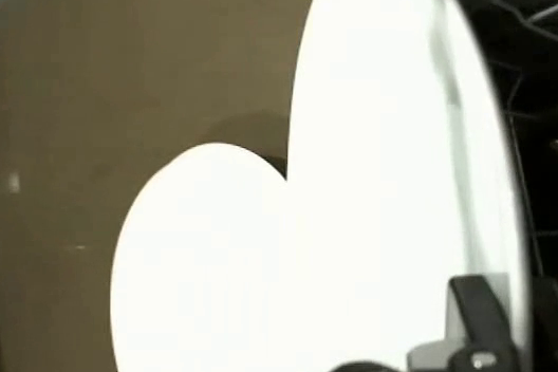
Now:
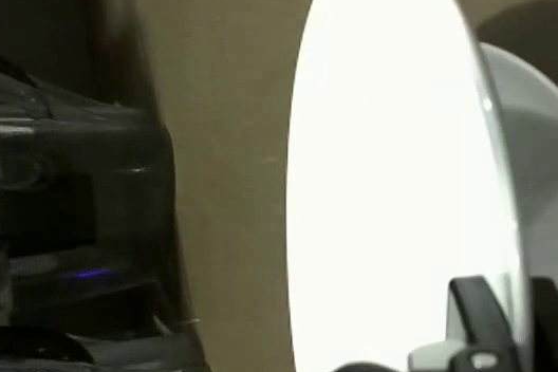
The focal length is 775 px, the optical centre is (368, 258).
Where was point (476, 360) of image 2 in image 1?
on the gripper
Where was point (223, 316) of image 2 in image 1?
out of view
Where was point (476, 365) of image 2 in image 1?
on the gripper
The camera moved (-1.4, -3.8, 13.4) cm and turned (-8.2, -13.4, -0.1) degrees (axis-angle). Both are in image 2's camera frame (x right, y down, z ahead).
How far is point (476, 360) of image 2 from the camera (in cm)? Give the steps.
Same point in image 1: it moves with the camera, so can't triangulate
Depth by eye ≈ 12.9 cm
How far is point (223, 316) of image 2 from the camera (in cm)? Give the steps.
Same point in image 1: out of view, so can't triangulate
Depth by eye ≈ 55.6 cm
